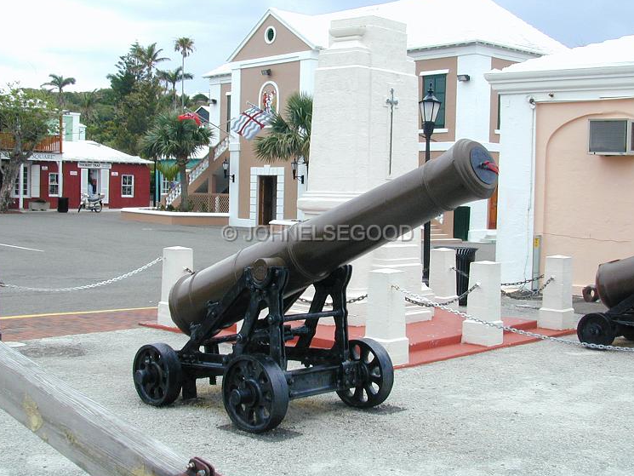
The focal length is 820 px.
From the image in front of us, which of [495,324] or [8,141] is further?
[8,141]

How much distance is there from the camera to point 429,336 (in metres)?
9.61

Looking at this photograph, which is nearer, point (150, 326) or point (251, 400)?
point (251, 400)

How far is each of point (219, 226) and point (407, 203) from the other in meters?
30.7

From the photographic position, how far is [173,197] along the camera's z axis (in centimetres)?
4038

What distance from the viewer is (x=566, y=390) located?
7.74 metres

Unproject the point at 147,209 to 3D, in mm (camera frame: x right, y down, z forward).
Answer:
(-8168, -1355, 39696)

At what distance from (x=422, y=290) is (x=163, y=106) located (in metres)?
68.7

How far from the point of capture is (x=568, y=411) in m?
6.95

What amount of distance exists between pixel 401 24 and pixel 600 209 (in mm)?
5910

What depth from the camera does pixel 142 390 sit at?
6.84m

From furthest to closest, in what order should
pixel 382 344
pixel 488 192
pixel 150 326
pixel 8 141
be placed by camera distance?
1. pixel 8 141
2. pixel 150 326
3. pixel 382 344
4. pixel 488 192

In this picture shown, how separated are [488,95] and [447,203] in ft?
83.8

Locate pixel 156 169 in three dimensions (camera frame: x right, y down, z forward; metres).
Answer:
(-8.68, -3.72, 44.41)

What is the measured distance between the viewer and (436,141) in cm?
3076

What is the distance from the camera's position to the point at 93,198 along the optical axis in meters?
45.9

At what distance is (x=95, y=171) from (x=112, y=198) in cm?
201

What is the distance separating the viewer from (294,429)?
20.4 ft

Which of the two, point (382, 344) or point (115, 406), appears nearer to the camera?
point (115, 406)

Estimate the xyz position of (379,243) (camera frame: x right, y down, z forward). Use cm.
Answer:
(45, 4, 593)

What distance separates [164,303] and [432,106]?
6.32 m

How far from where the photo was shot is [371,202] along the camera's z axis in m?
5.77

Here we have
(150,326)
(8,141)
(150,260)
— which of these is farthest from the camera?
(8,141)
